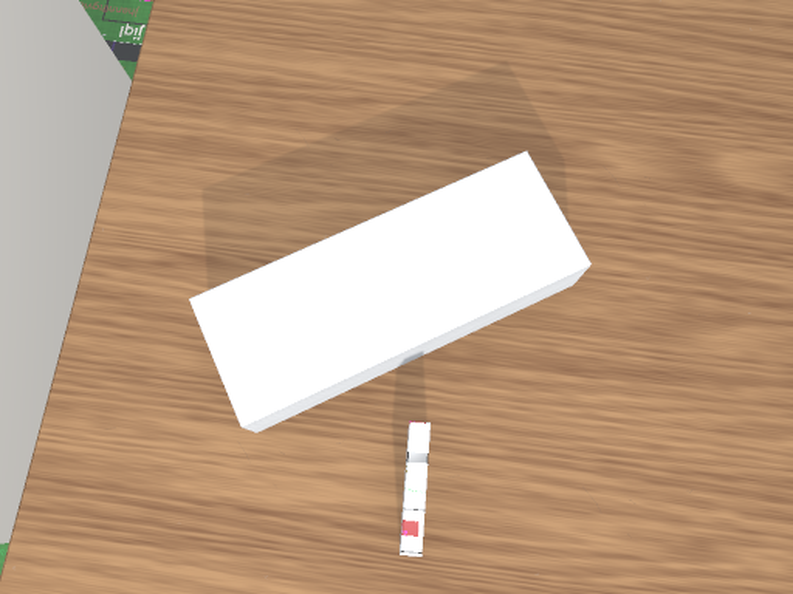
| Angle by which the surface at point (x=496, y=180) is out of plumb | 90 degrees |
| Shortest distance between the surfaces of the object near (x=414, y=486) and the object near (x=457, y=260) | 36 mm |
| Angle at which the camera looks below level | 75 degrees |
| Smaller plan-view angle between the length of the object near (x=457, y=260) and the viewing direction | 65 degrees |
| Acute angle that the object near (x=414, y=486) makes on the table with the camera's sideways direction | 85 degrees |
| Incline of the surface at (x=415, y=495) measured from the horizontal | 1 degree |
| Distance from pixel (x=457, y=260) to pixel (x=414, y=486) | 131 mm |
